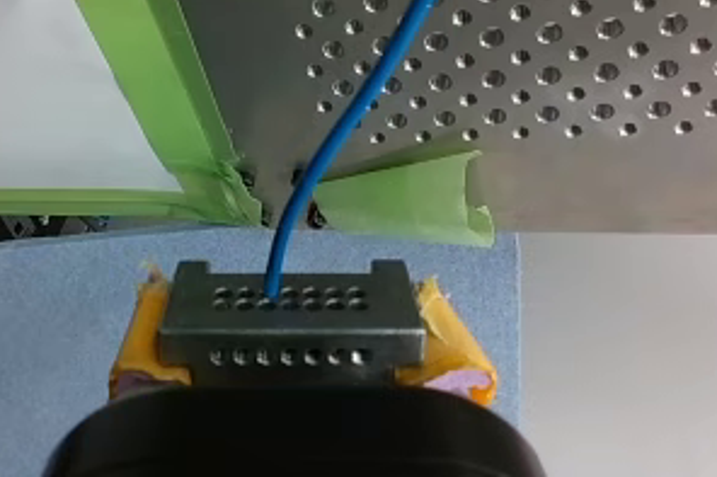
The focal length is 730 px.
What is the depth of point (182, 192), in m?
0.400
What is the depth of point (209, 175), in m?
0.378
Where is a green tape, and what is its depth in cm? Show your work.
Pixel: (400, 202)
Endpoints: (332, 224), (466, 201)
Span in pixels = √((466 − 332)² + (224 − 201)²) = 136 px
Actual span ≈ 6.9 cm
Depth = focal length × actual span ÷ span in pixels = 730 × 6.9 ÷ 136 = 37.0 cm
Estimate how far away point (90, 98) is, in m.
0.350
